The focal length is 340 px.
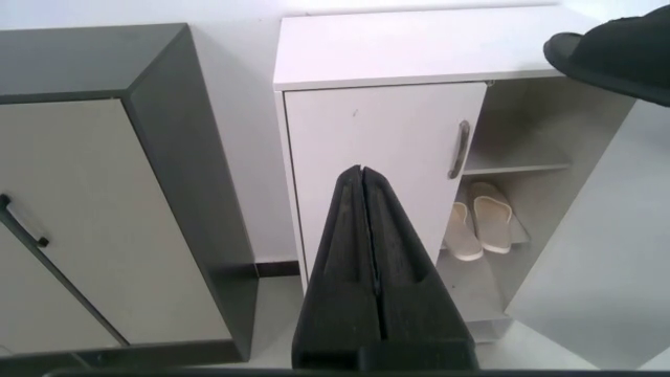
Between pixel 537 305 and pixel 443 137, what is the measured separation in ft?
1.570

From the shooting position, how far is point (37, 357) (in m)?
0.722

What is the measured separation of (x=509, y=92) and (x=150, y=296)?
77.5 cm

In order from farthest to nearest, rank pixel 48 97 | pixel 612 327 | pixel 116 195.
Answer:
pixel 612 327
pixel 116 195
pixel 48 97

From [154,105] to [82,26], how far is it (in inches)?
10.48

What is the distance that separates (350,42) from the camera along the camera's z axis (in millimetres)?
448

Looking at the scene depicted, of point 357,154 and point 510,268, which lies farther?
point 510,268

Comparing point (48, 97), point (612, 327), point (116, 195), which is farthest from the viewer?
point (612, 327)

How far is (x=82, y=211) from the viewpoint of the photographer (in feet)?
1.502

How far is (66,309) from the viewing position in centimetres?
60.7

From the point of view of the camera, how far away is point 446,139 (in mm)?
418

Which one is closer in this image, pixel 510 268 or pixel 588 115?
pixel 588 115

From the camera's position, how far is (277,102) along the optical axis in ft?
1.226

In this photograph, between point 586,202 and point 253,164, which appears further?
point 253,164

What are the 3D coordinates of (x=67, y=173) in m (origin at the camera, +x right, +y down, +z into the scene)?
(-0.330, -0.025, 0.417)

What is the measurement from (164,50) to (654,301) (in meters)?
0.818

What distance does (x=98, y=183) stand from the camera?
43.1 centimetres

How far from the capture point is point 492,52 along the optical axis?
0.408m

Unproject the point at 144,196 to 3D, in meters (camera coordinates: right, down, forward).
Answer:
(-0.251, 0.004, 0.450)

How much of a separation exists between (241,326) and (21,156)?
1.749 ft

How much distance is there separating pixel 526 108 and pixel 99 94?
693 mm

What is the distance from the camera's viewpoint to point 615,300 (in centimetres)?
57.0

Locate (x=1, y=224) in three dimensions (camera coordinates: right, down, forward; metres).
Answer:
(-0.456, 0.043, 0.463)
